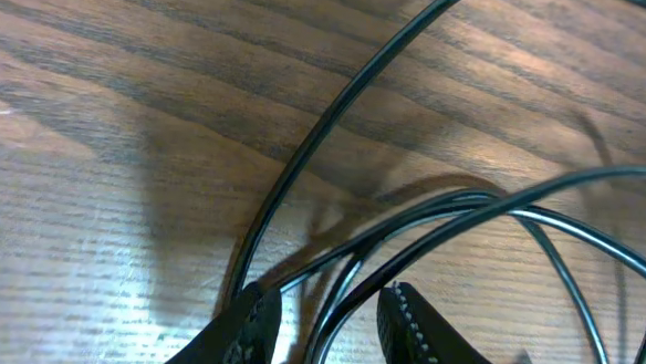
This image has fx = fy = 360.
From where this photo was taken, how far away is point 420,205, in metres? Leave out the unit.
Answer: 0.126
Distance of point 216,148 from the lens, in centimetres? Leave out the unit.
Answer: 11.0
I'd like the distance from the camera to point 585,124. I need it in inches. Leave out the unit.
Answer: 5.4
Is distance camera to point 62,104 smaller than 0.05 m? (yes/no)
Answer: No
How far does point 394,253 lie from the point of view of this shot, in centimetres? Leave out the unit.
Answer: 12.7
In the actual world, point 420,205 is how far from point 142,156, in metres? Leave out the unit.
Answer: 0.091
